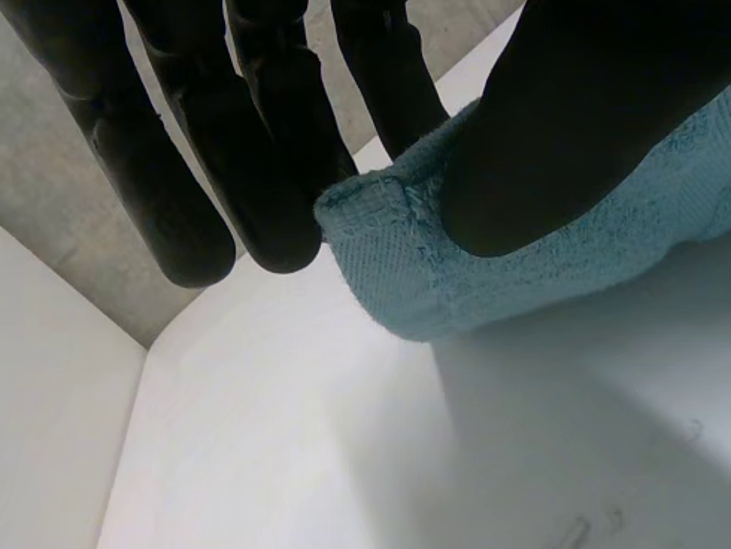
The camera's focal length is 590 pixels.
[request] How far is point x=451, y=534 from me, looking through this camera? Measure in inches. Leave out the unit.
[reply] 7.7
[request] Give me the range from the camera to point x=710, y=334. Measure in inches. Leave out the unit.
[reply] 7.2
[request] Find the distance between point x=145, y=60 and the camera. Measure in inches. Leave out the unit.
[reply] 24.1
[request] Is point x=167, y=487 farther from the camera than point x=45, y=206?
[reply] Nope
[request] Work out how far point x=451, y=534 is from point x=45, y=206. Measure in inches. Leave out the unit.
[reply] 23.9
